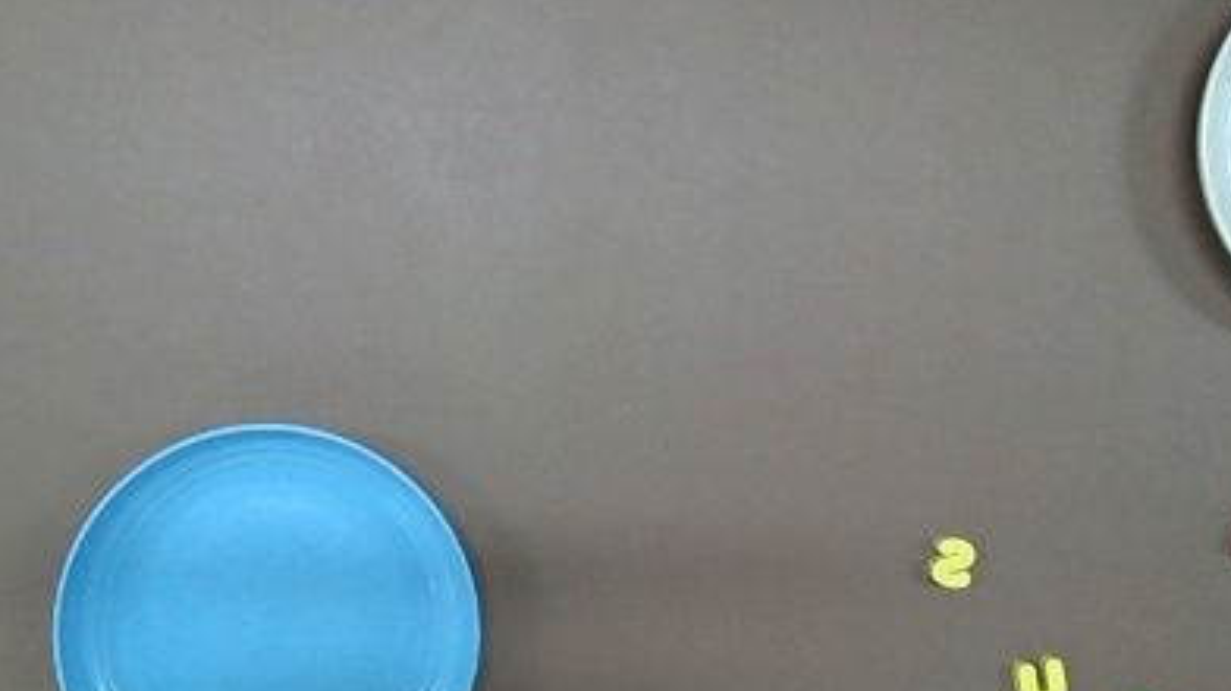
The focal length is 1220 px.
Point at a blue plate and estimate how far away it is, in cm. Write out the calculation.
Pixel: (265, 614)
Opposite edges: (54, 632), (478, 632)
Span in the image = 478 - 54 = 424 px
Real span: about 19.9 cm
Distance = focal length * real span / span in the image = 1220 * 19.9 / 424 = 57.3 cm
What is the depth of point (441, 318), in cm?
59.2
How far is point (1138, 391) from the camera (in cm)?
60.8
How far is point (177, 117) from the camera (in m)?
0.583
